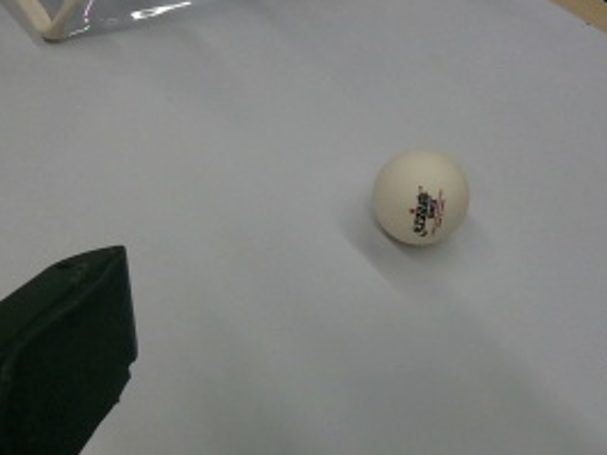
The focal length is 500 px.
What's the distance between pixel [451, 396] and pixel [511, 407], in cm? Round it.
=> 2 centimeters.
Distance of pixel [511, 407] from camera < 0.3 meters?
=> Yep.
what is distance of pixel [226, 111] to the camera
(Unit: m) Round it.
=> 0.25 meters.
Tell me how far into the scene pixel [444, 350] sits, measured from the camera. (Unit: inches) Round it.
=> 7 inches.
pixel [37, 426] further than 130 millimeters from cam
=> Nope.
